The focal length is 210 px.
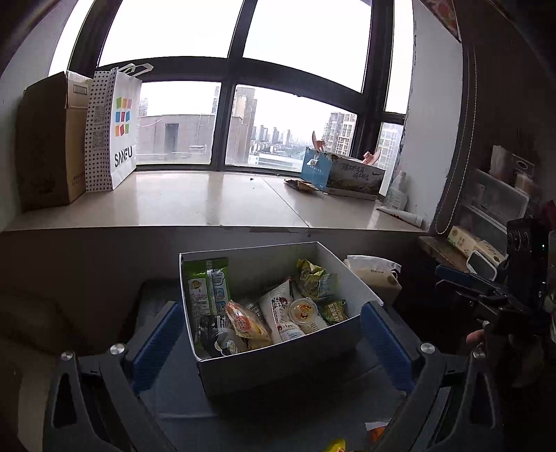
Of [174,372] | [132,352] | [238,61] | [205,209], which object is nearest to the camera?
[132,352]

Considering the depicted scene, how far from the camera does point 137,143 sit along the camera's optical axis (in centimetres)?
71.5

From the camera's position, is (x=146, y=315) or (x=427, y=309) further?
(x=427, y=309)

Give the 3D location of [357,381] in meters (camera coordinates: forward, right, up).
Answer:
(0.289, 0.144, -0.242)

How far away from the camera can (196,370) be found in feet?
0.892

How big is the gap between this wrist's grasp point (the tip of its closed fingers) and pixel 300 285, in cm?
28.3

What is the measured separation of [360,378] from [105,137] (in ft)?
2.826

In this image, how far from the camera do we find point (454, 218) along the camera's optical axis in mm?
622

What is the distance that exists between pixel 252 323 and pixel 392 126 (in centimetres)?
109.1

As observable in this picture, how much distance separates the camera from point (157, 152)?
0.786m

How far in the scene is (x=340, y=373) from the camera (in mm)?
304

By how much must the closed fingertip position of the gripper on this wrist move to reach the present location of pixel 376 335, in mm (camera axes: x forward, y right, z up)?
(-38, 52, -13)

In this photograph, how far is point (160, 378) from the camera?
0.241m

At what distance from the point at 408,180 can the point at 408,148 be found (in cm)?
14.4

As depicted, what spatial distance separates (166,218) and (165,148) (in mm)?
577

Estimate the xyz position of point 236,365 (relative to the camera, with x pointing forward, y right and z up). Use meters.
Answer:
(0.205, -0.042, -0.137)

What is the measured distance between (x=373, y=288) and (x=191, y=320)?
0.370 m

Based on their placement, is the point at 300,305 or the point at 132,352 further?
the point at 300,305

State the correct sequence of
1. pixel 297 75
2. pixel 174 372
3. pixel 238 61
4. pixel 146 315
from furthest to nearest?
pixel 297 75, pixel 238 61, pixel 146 315, pixel 174 372

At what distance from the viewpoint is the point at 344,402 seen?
0.831ft

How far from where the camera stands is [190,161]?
85.9 cm

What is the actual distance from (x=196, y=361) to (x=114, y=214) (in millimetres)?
404

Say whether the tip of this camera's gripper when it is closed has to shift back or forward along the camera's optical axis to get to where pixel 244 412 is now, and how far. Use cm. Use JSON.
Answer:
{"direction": "forward", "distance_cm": 9.7}

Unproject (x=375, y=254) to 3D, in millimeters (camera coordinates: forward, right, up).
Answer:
(615, 318, -41)

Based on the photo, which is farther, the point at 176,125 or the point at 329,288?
the point at 176,125

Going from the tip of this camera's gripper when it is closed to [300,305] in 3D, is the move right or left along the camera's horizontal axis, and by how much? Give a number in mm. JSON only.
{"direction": "right", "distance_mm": 44}

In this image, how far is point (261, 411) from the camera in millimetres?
232
